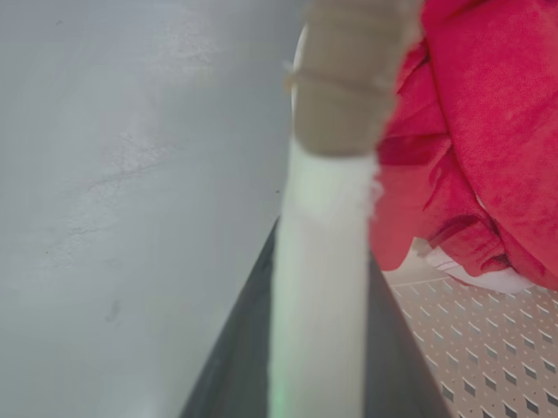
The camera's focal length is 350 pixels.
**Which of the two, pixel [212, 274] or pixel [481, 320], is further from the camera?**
Pixel [212, 274] sits farther back.

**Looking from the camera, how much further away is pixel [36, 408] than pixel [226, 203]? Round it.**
By about 6cm.

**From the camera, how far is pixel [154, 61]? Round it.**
Somewhere near 20cm.

